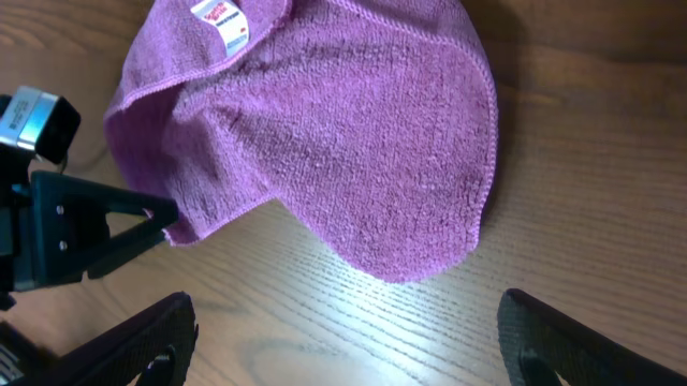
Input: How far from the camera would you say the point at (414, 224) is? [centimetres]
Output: 18.1
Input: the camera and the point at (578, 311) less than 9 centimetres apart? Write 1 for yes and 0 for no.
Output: 0
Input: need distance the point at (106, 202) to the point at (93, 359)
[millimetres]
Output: 181
